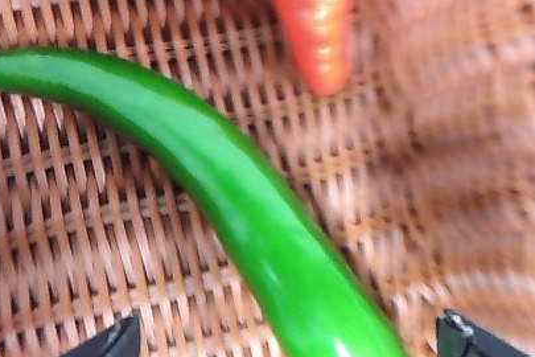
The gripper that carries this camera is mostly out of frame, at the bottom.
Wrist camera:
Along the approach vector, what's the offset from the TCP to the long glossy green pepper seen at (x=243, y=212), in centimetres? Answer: 3.7 centimeters
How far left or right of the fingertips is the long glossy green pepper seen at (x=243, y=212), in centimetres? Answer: Left: 1.3 centimeters
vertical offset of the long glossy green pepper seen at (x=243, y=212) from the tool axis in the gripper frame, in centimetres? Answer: Up: 1.8 centimeters
